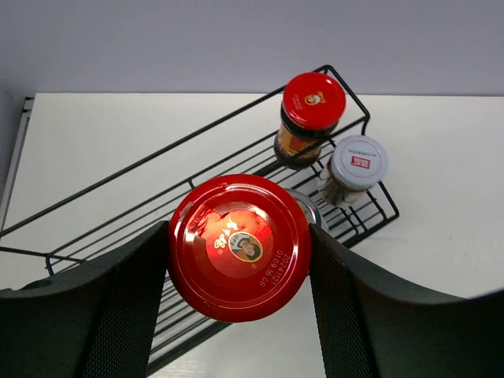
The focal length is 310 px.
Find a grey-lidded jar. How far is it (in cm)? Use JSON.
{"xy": [357, 164], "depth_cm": 33.8}
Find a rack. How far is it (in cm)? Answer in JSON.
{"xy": [183, 327], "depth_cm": 50.1}
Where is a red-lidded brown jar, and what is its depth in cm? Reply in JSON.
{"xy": [313, 102], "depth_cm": 31.6}
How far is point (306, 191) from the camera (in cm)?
56.8
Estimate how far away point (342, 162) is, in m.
0.34
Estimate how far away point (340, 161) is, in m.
0.34
